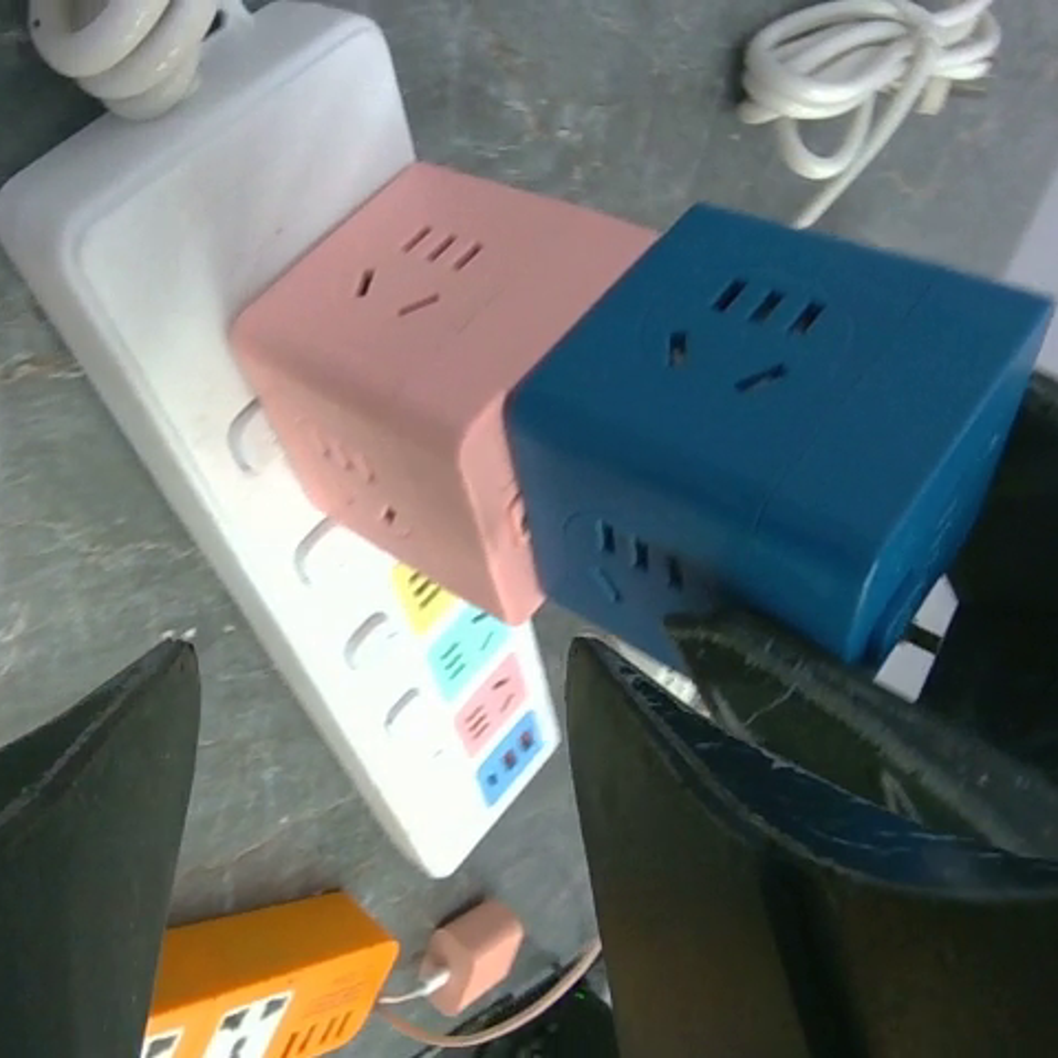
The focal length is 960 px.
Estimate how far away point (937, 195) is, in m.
0.54
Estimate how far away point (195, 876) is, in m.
0.30
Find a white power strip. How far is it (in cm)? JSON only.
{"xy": [157, 219], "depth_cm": 16.1}
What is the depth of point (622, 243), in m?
0.15
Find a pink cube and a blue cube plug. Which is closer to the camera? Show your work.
Pink cube: pixel (391, 340), depth ≈ 15.9 cm
Blue cube plug: pixel (761, 417), depth ≈ 12.7 cm
Compare the depths: 12.7 < 15.9
Closer to the camera: blue cube plug
